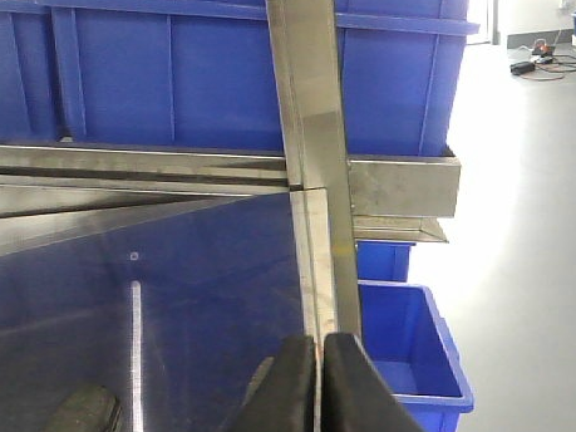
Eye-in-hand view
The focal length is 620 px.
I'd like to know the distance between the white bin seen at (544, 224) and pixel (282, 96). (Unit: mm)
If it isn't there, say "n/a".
n/a
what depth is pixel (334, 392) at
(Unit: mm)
About 98 millimeters
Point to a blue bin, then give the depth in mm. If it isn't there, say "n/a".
(412, 345), 1296 millimeters
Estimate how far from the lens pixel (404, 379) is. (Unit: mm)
About 1273 millimeters
